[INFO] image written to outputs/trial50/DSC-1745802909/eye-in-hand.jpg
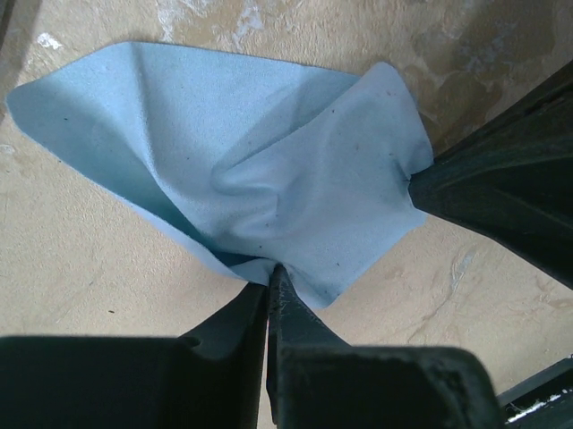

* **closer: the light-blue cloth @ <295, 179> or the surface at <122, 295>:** The light-blue cloth @ <295, 179>
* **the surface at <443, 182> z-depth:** 3.9 inches
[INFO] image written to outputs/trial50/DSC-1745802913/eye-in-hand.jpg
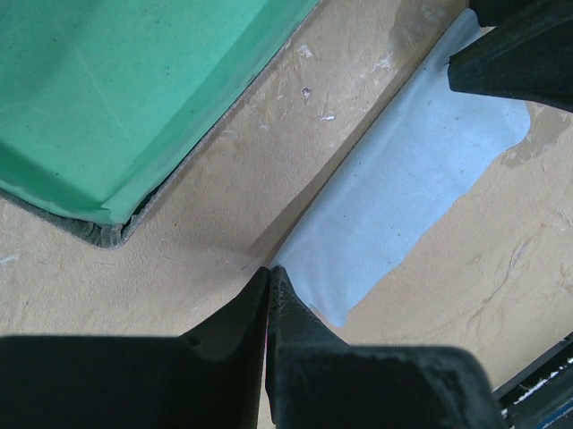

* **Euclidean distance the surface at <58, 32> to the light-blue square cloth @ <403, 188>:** 5.5 inches
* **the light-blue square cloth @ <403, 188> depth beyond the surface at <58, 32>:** 2.3 inches
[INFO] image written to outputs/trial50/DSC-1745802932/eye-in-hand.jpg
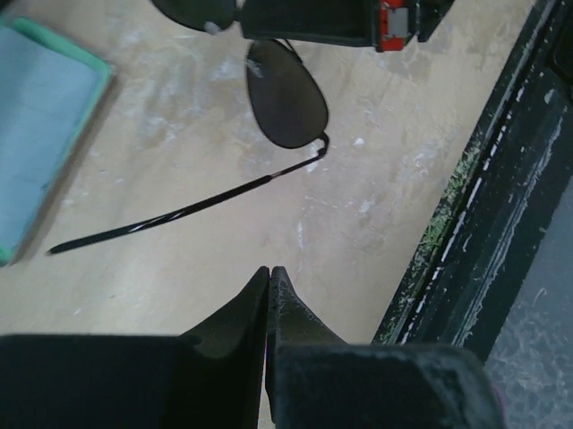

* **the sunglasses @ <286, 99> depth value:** 7.7 inches
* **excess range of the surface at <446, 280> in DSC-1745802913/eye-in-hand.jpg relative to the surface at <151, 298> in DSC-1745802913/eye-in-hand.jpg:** 1.8 inches
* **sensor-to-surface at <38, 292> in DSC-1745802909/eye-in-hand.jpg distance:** 5.7 inches
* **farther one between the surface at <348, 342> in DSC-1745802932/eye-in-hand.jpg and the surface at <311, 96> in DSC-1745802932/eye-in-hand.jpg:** The surface at <348, 342> in DSC-1745802932/eye-in-hand.jpg
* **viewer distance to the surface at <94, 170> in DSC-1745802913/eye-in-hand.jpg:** 4.7 inches
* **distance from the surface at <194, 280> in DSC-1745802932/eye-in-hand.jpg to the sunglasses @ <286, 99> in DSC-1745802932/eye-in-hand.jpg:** 6.6 inches
